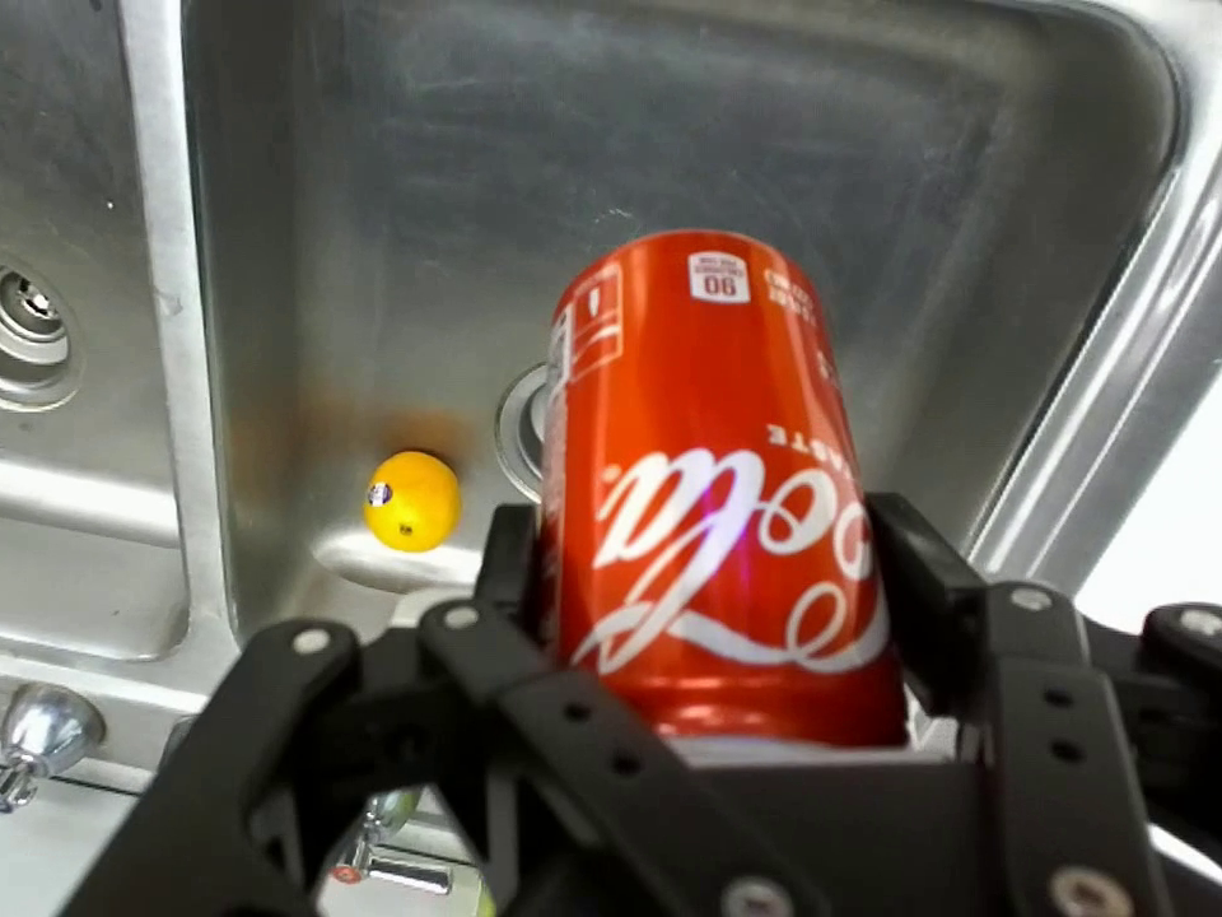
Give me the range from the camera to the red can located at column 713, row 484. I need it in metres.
Around 0.137 m
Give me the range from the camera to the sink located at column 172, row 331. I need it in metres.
Around 0.415 m
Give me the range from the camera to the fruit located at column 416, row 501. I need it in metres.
Around 0.550 m
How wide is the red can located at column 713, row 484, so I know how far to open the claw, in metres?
Around 0.051 m
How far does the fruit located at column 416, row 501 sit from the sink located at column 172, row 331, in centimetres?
Around 18.4 cm
